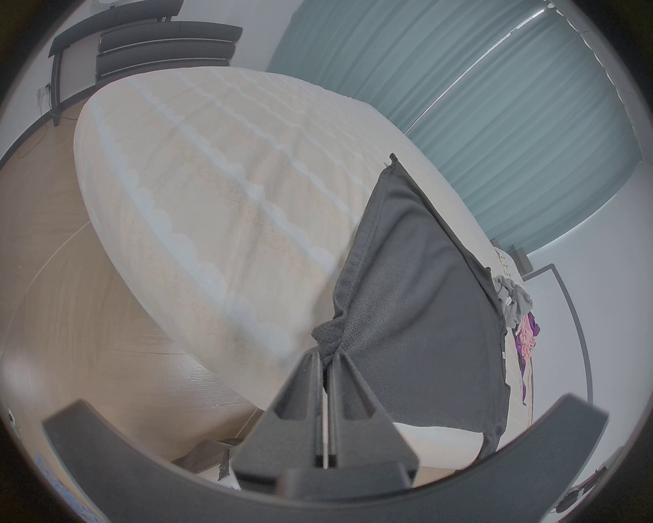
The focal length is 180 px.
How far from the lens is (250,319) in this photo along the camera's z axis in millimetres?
104

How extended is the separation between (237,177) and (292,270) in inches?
3.87

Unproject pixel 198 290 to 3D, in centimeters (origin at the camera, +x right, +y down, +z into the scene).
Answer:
(-7.9, 1.8, 9.5)

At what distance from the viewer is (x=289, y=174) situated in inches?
6.90

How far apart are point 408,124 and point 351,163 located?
1467 mm

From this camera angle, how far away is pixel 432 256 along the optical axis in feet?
0.805

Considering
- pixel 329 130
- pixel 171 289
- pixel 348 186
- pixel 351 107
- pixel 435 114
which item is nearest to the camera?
pixel 171 289

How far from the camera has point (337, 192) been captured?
0.674 ft

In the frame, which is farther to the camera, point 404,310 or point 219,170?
point 404,310

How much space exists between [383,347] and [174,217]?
190 millimetres

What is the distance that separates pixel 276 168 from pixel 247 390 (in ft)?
0.649

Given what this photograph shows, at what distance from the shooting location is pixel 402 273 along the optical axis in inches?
7.47

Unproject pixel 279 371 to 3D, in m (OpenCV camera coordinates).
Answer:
(-0.029, 0.070, 0.101)

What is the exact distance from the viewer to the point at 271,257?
5.02 inches

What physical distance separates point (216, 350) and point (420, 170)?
796 millimetres

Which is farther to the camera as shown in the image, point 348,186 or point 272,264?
point 348,186

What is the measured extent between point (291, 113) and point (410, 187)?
0.270 m

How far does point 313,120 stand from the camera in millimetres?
285

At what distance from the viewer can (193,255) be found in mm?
99

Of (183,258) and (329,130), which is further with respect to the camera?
(329,130)

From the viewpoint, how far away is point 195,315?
0.301 feet

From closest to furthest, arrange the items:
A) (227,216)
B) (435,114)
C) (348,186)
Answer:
(227,216)
(348,186)
(435,114)

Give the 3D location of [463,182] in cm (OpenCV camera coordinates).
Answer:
(119.5, -68.7, 120.4)
